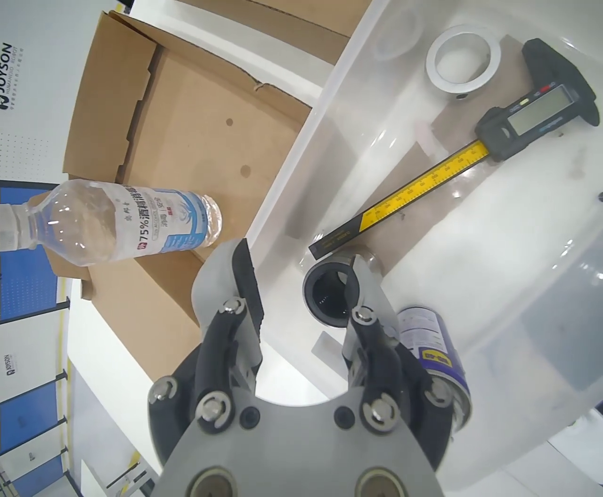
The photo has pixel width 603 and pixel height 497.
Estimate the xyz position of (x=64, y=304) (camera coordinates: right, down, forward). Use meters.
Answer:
(-2.716, 0.534, 2.456)

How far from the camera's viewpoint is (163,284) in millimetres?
246

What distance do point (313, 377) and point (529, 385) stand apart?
7.91 inches

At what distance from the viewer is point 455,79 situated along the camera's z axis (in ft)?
0.528

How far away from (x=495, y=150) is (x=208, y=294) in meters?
0.205

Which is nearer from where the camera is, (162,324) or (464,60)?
(464,60)

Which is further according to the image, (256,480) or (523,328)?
(523,328)

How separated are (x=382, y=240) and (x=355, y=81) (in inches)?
4.92

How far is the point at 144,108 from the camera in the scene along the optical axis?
297 mm

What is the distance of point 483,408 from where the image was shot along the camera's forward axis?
190 millimetres

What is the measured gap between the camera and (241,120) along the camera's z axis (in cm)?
24.1

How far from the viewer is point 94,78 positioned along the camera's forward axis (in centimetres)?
24.7

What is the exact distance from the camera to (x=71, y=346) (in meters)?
0.546

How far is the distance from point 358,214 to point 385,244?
3.7cm

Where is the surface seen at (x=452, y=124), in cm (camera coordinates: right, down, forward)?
(12.1, -10.5, 16.8)

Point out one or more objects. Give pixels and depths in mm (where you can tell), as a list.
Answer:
- blue spray can [428, 348]: 139 mm
- metal ring [465, 59]
- yellow-and-black digital caliper [470, 160]: 160 mm
- black hollow cylinder [322, 296]: 163 mm

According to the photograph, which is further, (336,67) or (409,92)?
(409,92)

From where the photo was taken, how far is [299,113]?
17.8 centimetres
